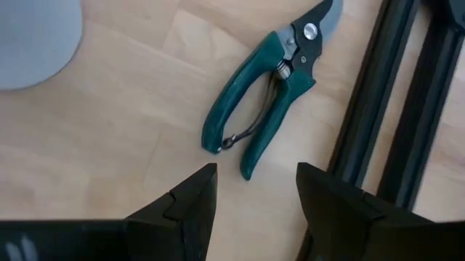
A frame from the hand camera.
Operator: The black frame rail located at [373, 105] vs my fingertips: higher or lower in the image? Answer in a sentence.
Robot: The black frame rail located at [373, 105] is higher in the image.
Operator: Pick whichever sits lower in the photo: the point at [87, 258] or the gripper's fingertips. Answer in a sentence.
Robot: The point at [87, 258] is lower in the photo.
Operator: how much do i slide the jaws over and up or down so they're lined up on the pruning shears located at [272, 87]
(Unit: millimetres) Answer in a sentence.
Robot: Correction is 20 millimeters to the right and 24 millimeters up.
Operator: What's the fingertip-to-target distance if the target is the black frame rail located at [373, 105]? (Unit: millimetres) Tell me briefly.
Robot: 137 millimeters.
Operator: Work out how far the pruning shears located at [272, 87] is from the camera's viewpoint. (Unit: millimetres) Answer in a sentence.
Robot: I'd say 181 millimeters.
